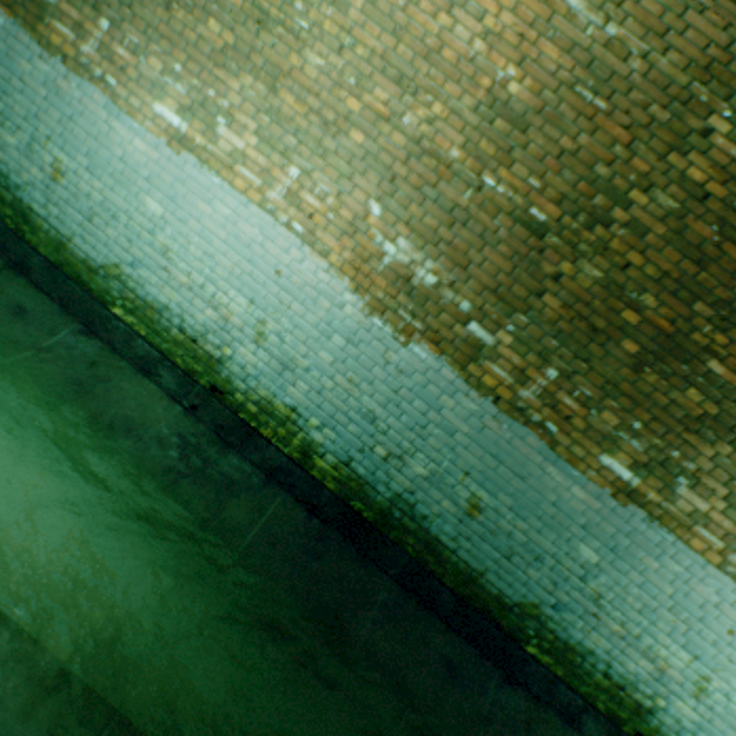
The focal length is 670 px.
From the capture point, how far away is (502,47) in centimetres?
495

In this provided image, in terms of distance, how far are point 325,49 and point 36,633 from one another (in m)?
4.76

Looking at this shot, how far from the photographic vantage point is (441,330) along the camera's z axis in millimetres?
6012

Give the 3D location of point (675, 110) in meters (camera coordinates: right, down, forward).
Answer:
(1.92, -1.63, 4.64)

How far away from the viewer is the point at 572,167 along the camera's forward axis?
208 inches

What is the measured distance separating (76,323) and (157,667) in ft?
11.4

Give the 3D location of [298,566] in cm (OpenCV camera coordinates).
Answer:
(-63, 172, 573)

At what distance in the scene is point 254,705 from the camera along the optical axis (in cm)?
427

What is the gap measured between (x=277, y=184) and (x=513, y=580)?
13.6 ft

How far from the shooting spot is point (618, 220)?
17.6ft

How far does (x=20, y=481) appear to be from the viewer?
14.6 ft

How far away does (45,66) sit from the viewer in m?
6.05

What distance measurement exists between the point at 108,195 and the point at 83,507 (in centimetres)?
305

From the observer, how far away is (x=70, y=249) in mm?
6275

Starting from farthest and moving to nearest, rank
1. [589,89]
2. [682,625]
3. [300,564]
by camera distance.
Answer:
[682,625]
[300,564]
[589,89]

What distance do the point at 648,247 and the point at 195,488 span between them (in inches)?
160

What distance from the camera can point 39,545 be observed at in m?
4.08

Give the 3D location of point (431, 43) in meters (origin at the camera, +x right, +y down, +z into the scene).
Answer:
(0.43, -2.40, 5.18)

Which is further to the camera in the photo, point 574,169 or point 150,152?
point 150,152

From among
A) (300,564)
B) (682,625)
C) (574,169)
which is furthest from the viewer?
(682,625)

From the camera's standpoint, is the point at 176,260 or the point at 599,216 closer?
the point at 599,216

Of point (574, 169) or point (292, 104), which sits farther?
point (292, 104)

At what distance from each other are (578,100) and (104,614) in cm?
466
